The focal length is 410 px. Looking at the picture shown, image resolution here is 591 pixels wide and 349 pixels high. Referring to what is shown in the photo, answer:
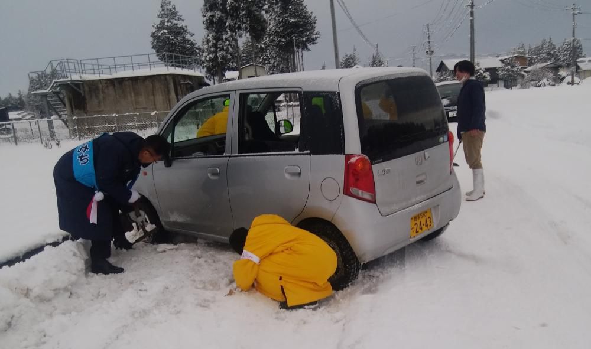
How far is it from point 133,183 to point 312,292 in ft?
7.63

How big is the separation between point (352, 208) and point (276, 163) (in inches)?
32.4

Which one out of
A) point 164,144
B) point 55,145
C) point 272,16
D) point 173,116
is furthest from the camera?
point 272,16

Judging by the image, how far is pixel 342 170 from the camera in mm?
3199

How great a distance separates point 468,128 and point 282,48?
1723 inches

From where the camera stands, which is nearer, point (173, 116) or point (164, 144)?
point (164, 144)

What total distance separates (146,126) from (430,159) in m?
24.1

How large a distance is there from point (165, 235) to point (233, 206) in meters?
1.48

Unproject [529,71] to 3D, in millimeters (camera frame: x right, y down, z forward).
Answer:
(44171, -19433, 78188)

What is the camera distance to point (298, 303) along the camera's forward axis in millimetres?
3154

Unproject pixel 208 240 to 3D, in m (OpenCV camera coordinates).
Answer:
(-1.01, 0.77, 4.84)

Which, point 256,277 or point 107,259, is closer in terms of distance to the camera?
point 256,277

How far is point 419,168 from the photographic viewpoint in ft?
11.5

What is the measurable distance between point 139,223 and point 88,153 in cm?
100

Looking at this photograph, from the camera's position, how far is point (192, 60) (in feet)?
137

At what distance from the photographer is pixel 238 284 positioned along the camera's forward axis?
3451 millimetres

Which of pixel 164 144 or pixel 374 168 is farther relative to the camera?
pixel 164 144

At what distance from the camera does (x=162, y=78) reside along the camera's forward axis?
30922 millimetres

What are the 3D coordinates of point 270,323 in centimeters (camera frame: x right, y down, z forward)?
(-18, 111, 307)

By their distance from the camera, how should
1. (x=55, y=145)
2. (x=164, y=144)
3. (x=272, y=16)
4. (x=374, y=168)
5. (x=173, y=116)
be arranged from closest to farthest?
(x=374, y=168) → (x=164, y=144) → (x=173, y=116) → (x=55, y=145) → (x=272, y=16)

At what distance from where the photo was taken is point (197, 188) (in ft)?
14.2

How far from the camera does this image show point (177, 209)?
15.1 feet

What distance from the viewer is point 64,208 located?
3922 mm
